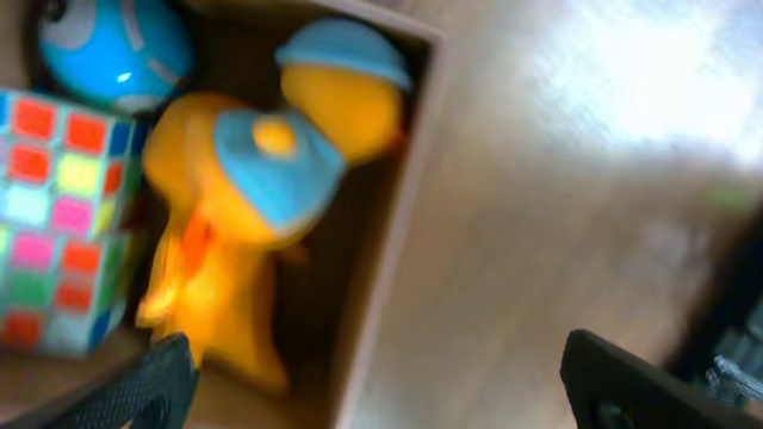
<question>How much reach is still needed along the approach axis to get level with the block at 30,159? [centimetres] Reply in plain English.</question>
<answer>Along the tool axis, the block at 30,159 sits beyond the tool tip by 8.6 centimetres.</answer>
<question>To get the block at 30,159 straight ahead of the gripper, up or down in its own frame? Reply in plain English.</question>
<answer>For pointing at the block at 30,159, the required vertical shift in the tool frame is up.</answer>
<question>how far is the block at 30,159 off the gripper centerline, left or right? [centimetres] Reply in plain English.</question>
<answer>For the fingers to line up with the block at 30,159, the hand should shift 14.9 centimetres left.</answer>
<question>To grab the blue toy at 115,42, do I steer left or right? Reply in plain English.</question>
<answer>Compared with the jaws, the blue toy at 115,42 is off to the left.</answer>
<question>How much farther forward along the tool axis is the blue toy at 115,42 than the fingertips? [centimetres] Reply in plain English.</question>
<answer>Measured along the approach axis, the fingertips are short of the blue toy at 115,42 by 10.2 centimetres.</answer>
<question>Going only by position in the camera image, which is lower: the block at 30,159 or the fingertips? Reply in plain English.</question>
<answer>In the camera image, the fingertips appear lower than the block at 30,159.</answer>
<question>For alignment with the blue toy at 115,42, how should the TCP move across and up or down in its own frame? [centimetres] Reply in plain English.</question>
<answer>The alignment correction needed for the blue toy at 115,42 in the tool frame is 10.9 centimetres left and 6.7 centimetres up.</answer>
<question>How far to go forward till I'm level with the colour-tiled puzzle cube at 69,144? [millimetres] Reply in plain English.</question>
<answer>The fingertips would draw even with the colour-tiled puzzle cube at 69,144 after a forward move of 90 millimetres.</answer>
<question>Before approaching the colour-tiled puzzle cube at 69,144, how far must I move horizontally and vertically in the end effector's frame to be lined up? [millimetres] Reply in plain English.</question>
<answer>To center the colour-tiled puzzle cube at 69,144 on the tool axis, the gripper moves 133 millimetres left and 27 millimetres up.</answer>
